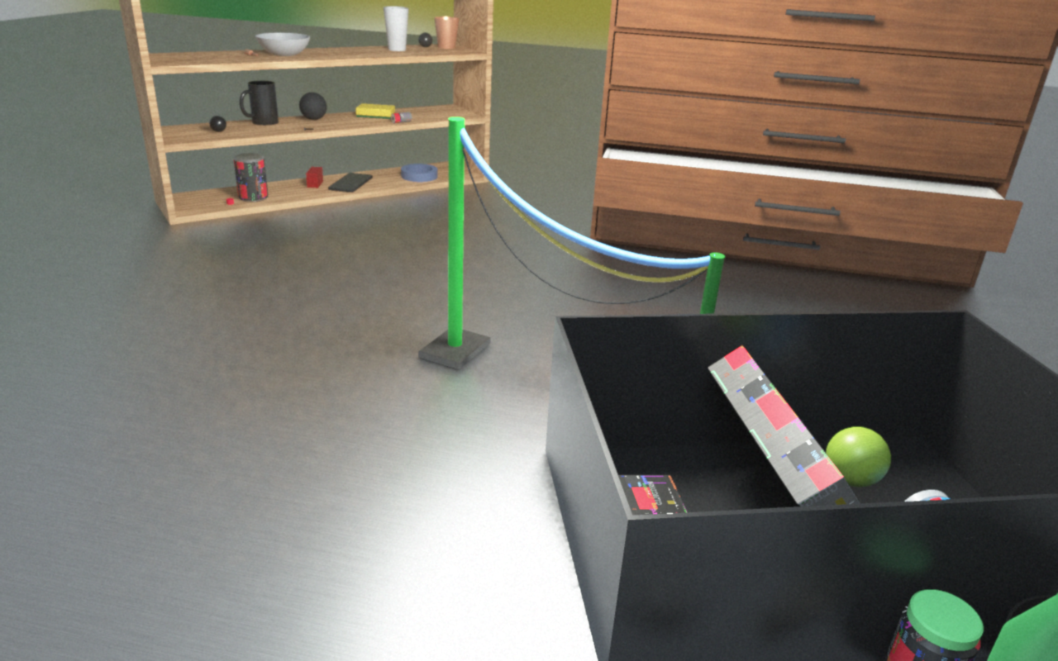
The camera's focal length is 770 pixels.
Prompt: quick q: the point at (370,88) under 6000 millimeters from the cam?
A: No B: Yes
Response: B

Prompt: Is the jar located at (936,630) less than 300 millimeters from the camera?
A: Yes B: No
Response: B

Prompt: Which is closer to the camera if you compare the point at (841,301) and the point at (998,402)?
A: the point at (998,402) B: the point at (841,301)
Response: A

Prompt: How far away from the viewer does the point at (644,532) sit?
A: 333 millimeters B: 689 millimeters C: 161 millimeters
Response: B

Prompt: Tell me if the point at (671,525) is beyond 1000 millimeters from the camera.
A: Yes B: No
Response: B

